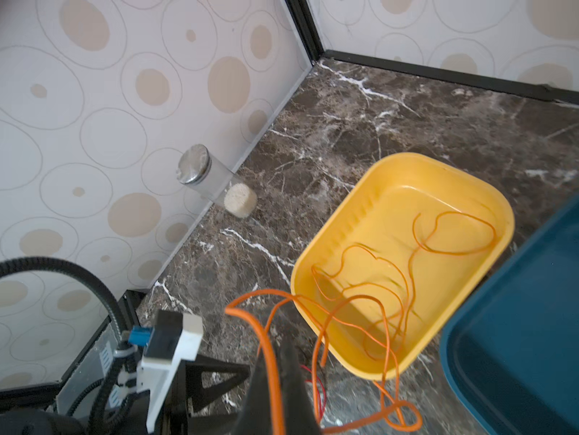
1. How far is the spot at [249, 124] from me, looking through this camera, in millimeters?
~600 mm
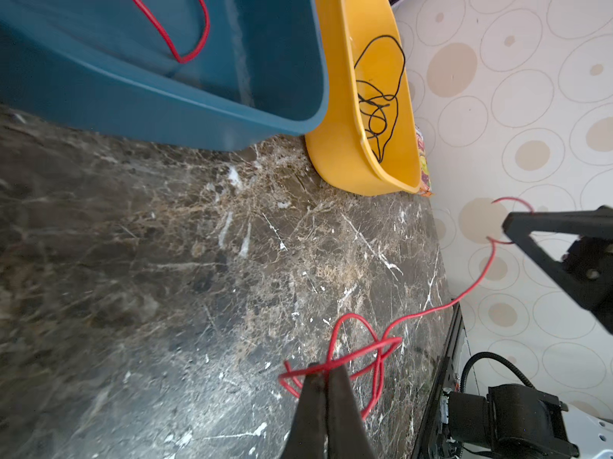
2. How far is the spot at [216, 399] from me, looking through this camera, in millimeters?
~147 mm
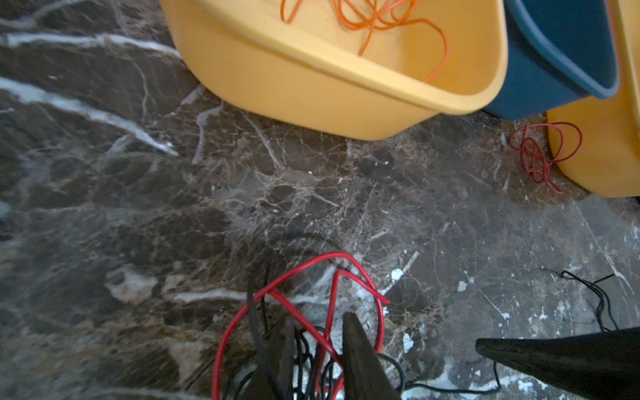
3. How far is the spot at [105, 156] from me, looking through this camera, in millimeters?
~94 mm
